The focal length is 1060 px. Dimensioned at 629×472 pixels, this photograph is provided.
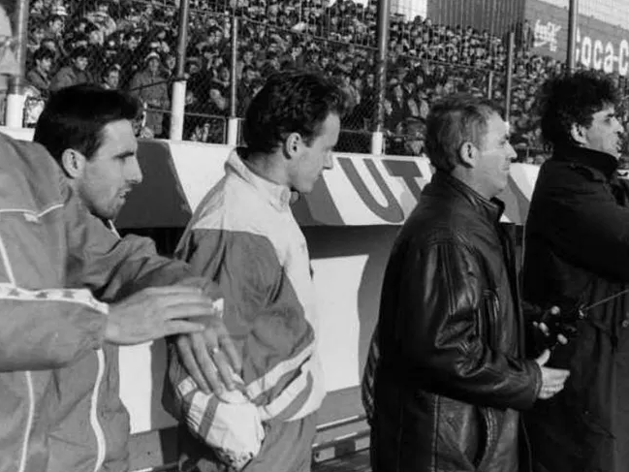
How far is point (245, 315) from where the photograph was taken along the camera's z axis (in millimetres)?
2827

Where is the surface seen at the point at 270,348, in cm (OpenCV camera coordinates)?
(-12, 31, 291)

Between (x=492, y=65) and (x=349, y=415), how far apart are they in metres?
3.34

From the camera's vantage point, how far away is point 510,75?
7.86 meters

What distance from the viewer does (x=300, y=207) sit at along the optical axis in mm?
5004

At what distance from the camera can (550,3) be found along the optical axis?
8796 mm

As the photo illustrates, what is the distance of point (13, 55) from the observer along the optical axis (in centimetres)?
197

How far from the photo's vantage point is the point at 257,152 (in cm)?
312

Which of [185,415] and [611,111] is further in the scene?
[611,111]

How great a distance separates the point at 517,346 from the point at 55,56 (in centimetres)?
289

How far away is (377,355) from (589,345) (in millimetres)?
790

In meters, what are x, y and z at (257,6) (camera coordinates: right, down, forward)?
(-0.40, -1.62, 7.53)

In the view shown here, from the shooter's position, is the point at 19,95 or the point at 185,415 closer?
the point at 185,415

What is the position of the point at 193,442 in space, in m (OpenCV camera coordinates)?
(-0.34, 0.58, 2.99)

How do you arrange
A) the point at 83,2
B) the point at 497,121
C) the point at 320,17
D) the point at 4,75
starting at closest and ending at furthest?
the point at 4,75
the point at 497,121
the point at 83,2
the point at 320,17

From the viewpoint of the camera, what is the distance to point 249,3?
7805 millimetres

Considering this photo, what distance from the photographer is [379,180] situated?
571 cm

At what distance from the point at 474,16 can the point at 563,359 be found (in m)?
5.11

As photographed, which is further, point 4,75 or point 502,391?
point 502,391

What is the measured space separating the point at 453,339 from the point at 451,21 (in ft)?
17.2

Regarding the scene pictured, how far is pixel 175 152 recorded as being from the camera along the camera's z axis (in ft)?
15.1

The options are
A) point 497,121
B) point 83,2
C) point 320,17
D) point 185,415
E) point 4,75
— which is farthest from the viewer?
point 320,17

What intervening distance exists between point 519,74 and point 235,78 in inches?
117
